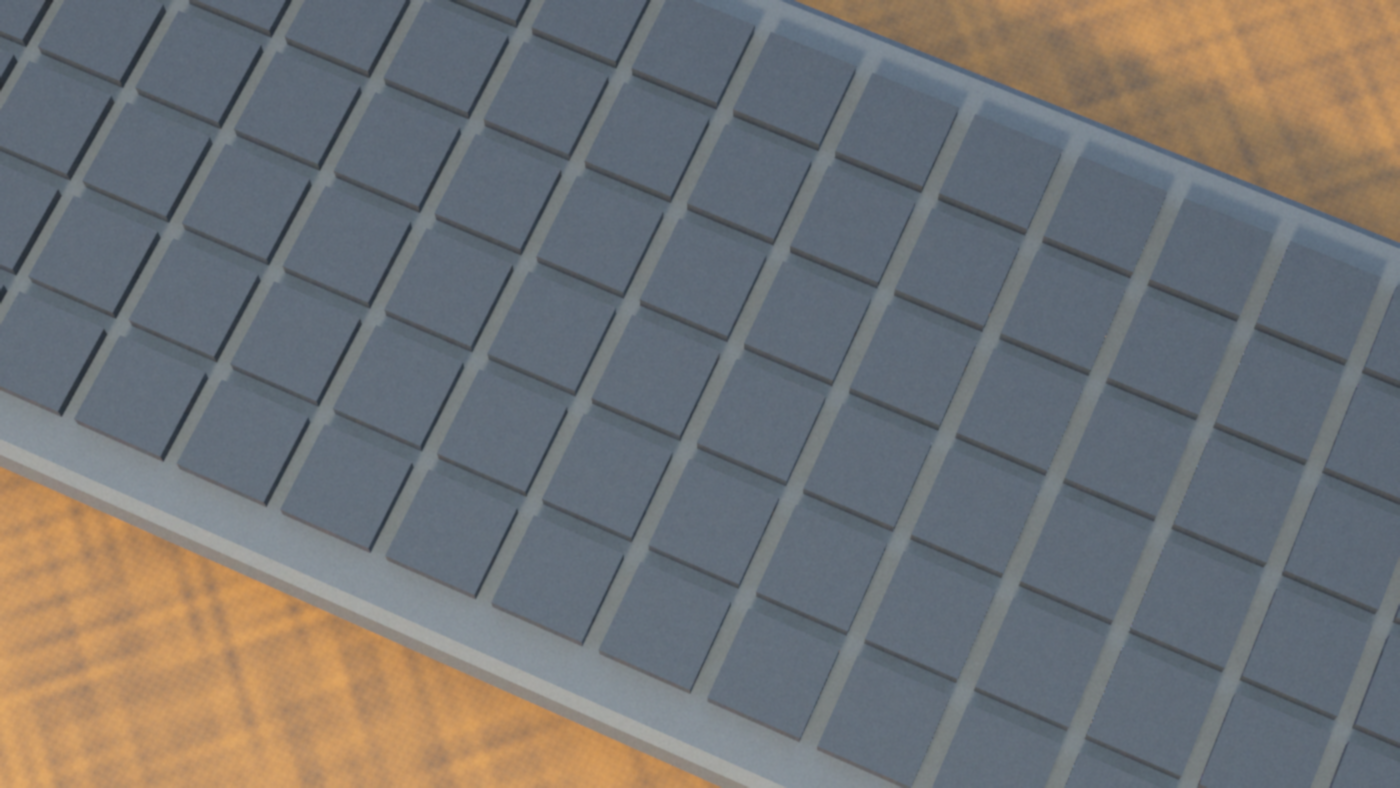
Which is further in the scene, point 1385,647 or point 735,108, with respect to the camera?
point 735,108

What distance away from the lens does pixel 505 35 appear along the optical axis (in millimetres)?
484

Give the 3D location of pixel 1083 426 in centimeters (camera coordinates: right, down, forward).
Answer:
(6.3, 0.5, 46.3)

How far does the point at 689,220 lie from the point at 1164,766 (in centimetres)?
12.0

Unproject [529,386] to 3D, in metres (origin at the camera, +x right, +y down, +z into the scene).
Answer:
(-0.028, -0.001, 0.466)

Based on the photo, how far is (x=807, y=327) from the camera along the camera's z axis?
0.466 m

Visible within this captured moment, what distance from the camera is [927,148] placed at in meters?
0.477

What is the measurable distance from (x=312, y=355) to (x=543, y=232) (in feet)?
0.145

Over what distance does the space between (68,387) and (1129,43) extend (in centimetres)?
19.4

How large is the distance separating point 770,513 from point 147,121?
0.127 m

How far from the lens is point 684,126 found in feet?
1.569

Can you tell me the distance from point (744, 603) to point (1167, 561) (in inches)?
2.69

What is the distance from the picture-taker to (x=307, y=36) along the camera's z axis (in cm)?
48.4

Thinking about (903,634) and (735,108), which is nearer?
(903,634)

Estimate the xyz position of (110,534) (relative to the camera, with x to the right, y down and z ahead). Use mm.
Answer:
(-99, 24, 473)

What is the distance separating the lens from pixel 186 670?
465 mm

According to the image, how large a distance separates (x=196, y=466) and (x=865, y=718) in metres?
0.116

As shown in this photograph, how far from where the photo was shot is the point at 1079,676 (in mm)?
446

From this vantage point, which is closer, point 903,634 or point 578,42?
point 903,634

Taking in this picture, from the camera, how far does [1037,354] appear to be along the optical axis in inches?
18.39

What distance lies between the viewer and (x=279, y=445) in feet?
1.509
